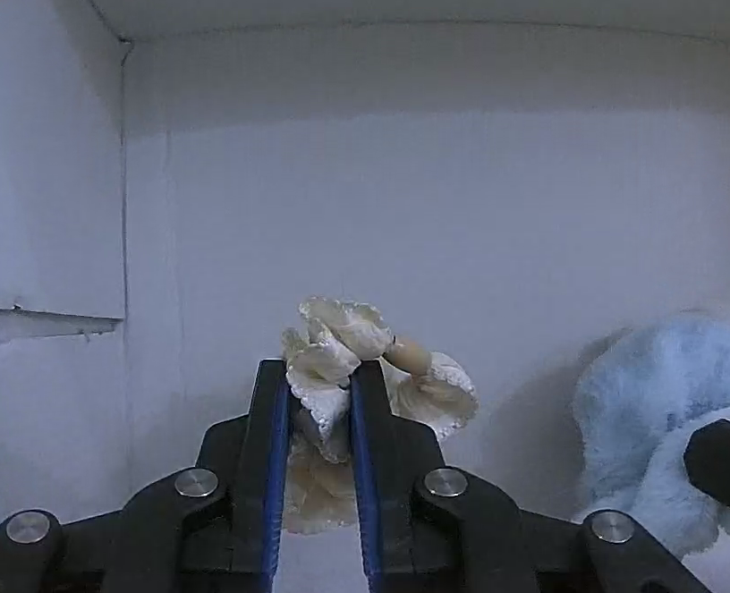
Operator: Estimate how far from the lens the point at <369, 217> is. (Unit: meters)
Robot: approx. 0.184 meters
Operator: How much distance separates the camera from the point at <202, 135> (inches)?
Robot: approx. 7.2 inches
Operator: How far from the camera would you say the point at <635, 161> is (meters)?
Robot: approx. 0.191 meters
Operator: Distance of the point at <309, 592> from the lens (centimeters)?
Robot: approx. 17.1 centimeters
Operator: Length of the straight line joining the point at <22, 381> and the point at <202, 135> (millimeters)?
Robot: approx. 110 millimeters
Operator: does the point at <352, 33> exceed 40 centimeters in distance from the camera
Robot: no
